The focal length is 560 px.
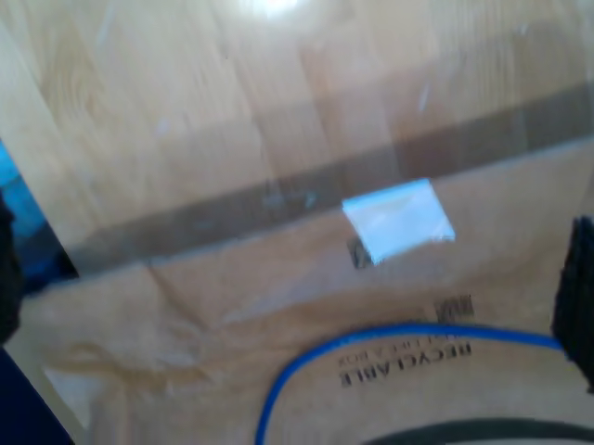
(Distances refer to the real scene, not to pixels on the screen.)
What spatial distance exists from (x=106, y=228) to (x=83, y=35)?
0.461 ft

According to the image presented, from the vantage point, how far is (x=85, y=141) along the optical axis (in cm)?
40.3

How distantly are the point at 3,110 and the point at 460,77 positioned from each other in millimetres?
313

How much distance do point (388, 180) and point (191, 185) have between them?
143 mm

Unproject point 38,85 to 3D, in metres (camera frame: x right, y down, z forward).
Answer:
(-0.180, -0.092, 0.387)

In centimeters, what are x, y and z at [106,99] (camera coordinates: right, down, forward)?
(-13.5, -8.3, 38.9)

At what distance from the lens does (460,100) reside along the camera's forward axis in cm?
37.7

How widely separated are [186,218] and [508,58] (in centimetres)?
24.9

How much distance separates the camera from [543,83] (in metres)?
0.370

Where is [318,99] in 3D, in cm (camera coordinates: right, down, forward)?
(1.0, -8.2, 38.2)

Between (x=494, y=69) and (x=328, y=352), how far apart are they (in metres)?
0.224

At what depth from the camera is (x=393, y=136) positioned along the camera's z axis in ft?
1.280

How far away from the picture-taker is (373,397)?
41.4cm

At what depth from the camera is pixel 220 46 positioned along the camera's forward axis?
370 mm

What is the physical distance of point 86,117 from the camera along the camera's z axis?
15.55 inches

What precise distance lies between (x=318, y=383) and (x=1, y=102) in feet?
0.979

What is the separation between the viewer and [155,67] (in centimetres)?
37.8

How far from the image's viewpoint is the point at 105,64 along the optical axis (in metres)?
0.379
